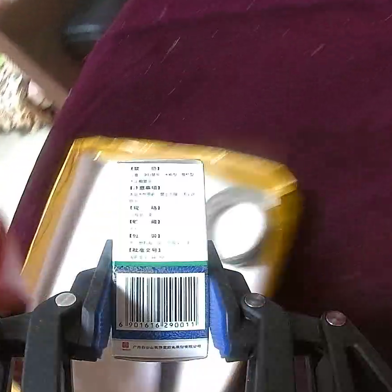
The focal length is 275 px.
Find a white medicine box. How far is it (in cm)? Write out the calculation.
Location: (161, 226)
Edges: (111, 261), (207, 259)
Size in the image = sqrt((207 - 111)^2 + (261 - 259)^2) = 96 px
True size ≈ 3.7 cm
Depth = focal length * true size / size in the image = 275 * 3.7 / 96 = 10.6 cm
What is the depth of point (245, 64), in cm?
26.7
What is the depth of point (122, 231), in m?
0.106
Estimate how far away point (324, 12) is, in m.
0.236
